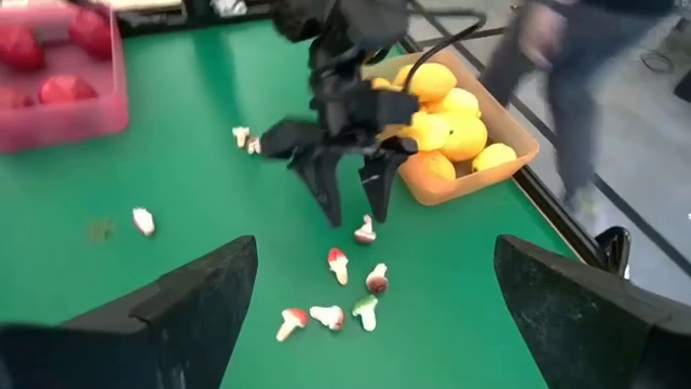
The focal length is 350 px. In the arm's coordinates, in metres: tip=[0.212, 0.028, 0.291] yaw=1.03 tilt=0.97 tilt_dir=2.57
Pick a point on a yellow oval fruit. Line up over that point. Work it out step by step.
Yellow oval fruit: at (466, 141)
Where the gripper would land: (339, 381)
Offset right in the image: about 0.173 m
Offset up in the image: about 0.295 m
Image right, in the arm's axes = (cos(yaw), sin(yaw)) = (cos(1.03), sin(1.03)) = (0.515, 0.857)
Image up, in the arm's axes = (-sin(yaw), cos(yaw)) = (-0.857, 0.515)
Move = offset right * image right + offset up * image up = 0.173 * (0.515, 0.857) + 0.295 * (-0.857, 0.515) = (-0.164, 0.300) m
Target = tip + move = (0.212, 0.028) + (-0.164, 0.300) = (0.048, 0.328) m
Length of the move = sqrt((-0.164)^2 + 0.300^2) = 0.342 m
Lined up before moving (within 0.02 m)? 0.342 >= 0.02, so no
